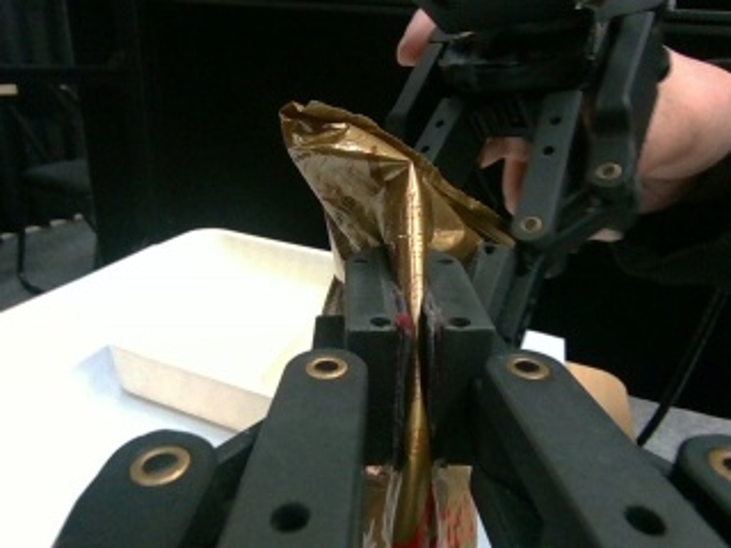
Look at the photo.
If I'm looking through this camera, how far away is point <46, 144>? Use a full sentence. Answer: In camera coordinates, point <46, 144> has a depth of 208.6 cm.
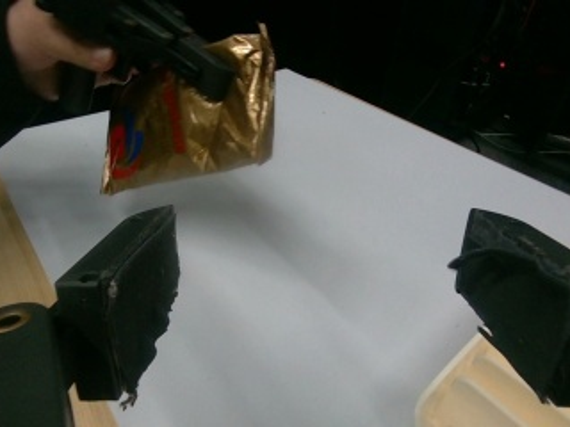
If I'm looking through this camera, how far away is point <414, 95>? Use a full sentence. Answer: In camera coordinates, point <414, 95> has a depth of 168.2 cm.
